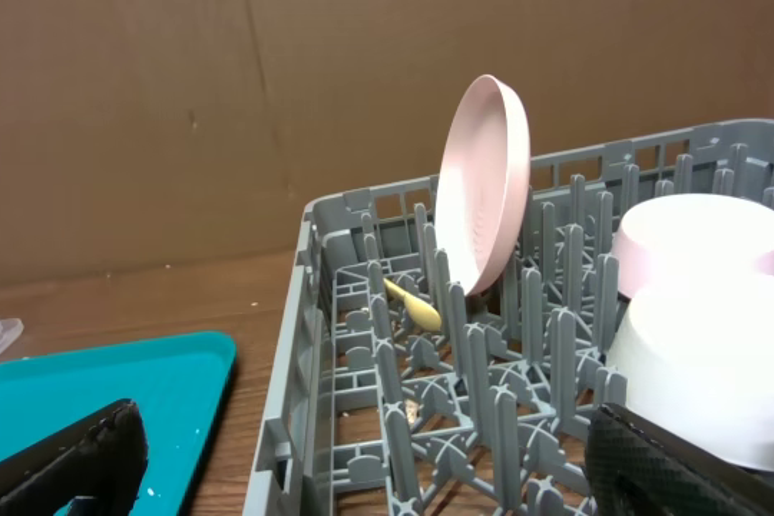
whats the distance to the bare teal tray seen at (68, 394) from the gripper fingers
Report lengths in centimetres. Answer in JSON.
=> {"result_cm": 44.6}
The yellow spoon — how far ahead of the fingertips along the approach axis? Report lengths in centimetres. Answer in JSON.
=> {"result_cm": 22.9}
how much further does the gripper need to advance to be level with the upright pink plate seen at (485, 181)
Report lengths in centimetres. Answer in JSON.
=> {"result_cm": 33.3}
How far to the left or right of where the gripper is pointing is the upright pink plate? Report lengths in centimetres. Answer in JSON. Positive means right.
=> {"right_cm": 10.5}
Would lining up on the yellow spoon mean heading right? Answer in JSON.
=> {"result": true}
